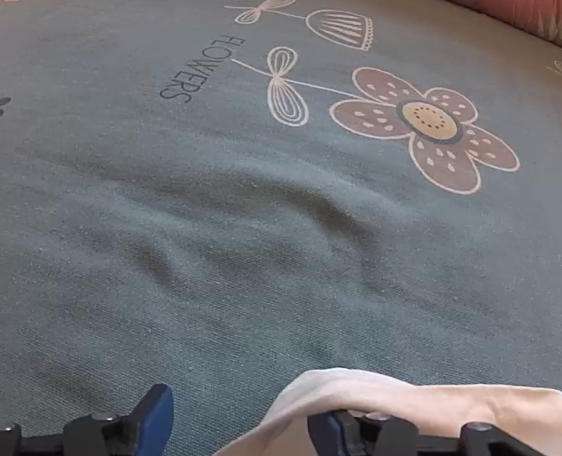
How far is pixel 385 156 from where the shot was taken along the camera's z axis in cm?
35.2

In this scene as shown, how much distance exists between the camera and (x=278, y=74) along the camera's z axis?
41.7 cm

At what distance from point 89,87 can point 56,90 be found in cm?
3.2

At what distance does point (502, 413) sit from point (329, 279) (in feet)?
0.414

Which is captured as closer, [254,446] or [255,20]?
[254,446]

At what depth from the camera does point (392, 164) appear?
1.137 ft

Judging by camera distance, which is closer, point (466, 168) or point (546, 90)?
point (466, 168)

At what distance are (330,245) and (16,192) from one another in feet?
0.700

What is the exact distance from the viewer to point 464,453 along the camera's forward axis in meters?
0.082

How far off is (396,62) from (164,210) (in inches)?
12.61

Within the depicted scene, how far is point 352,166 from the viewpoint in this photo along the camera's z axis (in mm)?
337

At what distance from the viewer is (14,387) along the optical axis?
19.5cm

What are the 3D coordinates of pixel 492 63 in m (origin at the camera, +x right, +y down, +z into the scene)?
(0.273, -0.216, 0.529)

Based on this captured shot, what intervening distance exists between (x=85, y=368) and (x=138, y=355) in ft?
0.092

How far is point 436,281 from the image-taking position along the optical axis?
275mm

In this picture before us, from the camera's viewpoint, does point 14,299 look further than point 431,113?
No

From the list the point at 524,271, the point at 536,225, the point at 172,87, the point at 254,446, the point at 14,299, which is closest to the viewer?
the point at 254,446

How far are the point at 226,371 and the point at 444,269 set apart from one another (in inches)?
5.97

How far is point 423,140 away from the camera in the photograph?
14.87 inches

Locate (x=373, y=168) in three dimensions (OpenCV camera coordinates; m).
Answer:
(0.069, -0.045, 0.339)

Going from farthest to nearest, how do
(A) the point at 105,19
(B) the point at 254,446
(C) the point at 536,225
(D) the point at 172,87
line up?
(A) the point at 105,19 → (D) the point at 172,87 → (C) the point at 536,225 → (B) the point at 254,446

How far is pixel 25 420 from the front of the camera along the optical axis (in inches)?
7.27

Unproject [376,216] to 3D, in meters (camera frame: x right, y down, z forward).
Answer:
(0.062, -0.008, 0.301)
